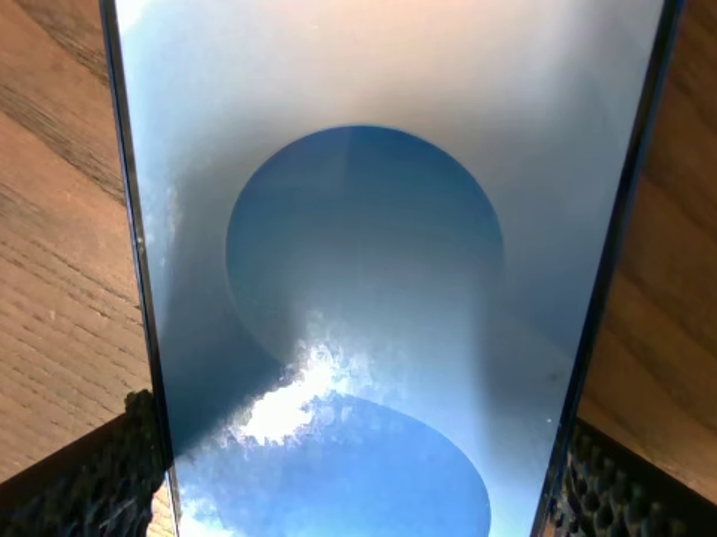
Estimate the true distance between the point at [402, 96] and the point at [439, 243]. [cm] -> 2.2 cm.
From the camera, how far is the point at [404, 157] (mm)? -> 71 mm.
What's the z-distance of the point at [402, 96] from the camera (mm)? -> 68 mm.
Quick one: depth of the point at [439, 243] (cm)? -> 7.5 cm.
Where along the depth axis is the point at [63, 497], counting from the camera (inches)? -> 2.7 in.
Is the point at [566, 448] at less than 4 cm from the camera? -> No.
